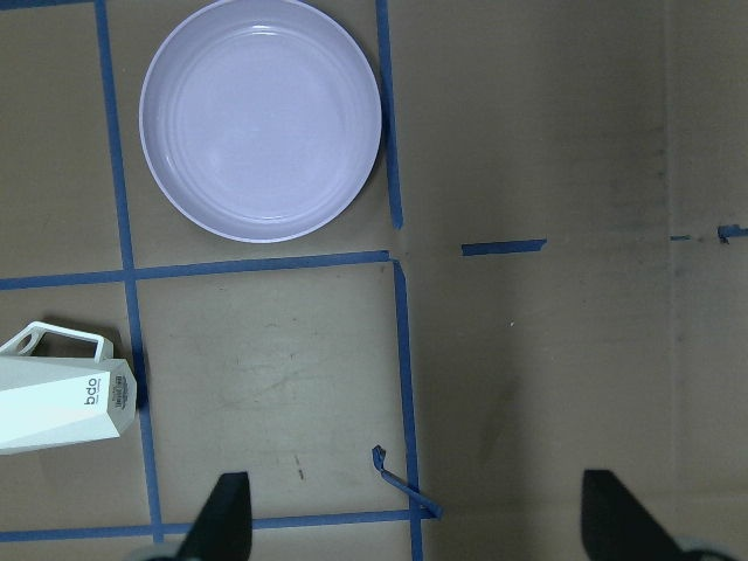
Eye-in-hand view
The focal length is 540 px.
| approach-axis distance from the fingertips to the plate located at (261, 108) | 0.321 m |
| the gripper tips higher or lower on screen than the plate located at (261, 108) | lower |
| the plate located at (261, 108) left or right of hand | left |
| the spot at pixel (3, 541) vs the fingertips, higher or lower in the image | lower |
